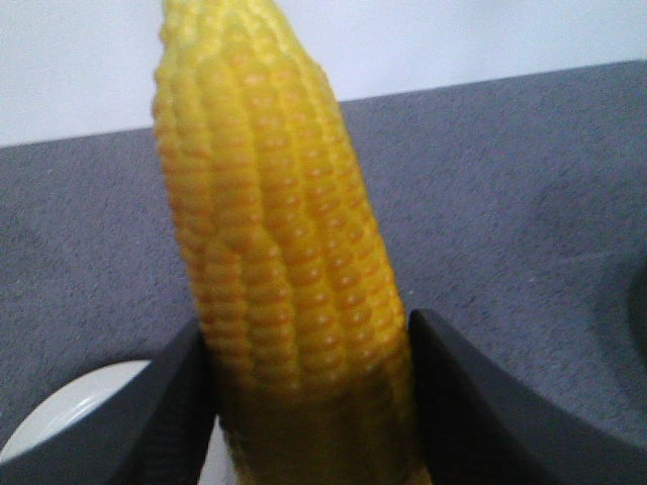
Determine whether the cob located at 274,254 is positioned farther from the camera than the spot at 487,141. No
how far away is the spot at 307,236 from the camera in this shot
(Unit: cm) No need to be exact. 9 centimeters
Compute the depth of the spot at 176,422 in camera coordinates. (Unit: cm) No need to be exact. 8 centimeters
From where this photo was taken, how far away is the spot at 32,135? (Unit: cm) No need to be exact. 55 centimeters
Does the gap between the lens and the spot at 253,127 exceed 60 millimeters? Yes
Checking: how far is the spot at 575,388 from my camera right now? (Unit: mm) 395 millimeters
